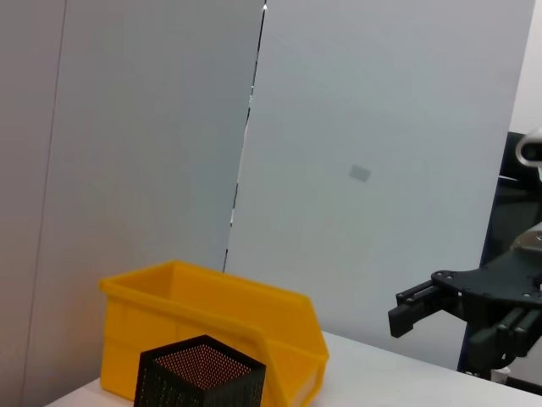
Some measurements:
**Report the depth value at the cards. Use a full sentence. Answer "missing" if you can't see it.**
missing

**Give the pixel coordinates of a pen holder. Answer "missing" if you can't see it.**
column 199, row 373

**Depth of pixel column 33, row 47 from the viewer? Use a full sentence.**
From the lens, pixel column 33, row 47 is about 18.0 inches away.

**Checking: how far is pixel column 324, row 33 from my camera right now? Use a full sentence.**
The estimated depth of pixel column 324, row 33 from the camera is 31.7 inches.

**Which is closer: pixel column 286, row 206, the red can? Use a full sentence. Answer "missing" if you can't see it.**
missing

